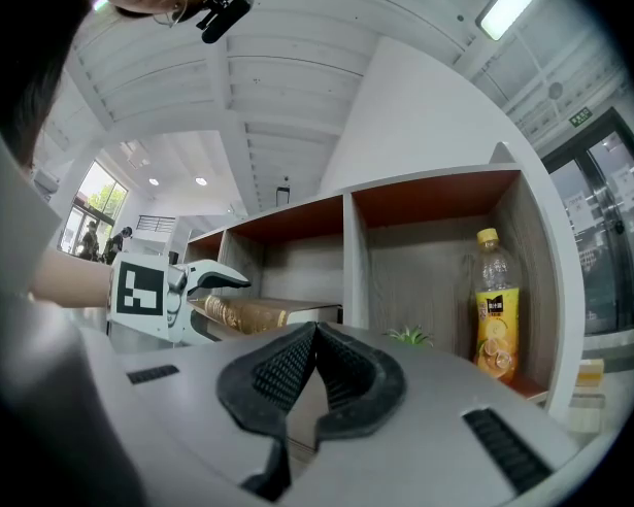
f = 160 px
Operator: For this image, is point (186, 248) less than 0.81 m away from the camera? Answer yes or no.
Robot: yes
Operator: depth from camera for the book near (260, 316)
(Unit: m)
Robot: 0.181 m
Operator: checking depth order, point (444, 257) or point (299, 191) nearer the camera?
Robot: point (444, 257)
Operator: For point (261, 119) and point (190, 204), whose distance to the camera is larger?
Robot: point (190, 204)
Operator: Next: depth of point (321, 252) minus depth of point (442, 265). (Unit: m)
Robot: 0.130 m
